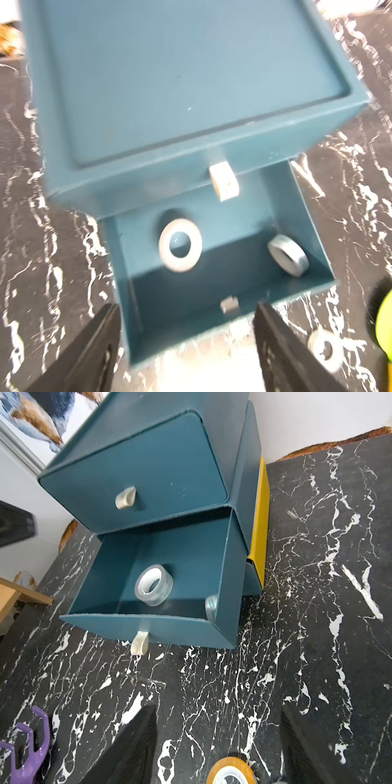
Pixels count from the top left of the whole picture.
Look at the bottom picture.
[request] How far should the end effector advance along its axis to be level with the orange roll @ (x=232, y=771)? Use centimeters.
[reply] 6.2 cm.
[request] For the fingers to point straight at the orange roll @ (x=232, y=771), how much horizontal and vertical travel is needed? Use centimeters.
[reply] Right 1.3 cm and down 16.8 cm.
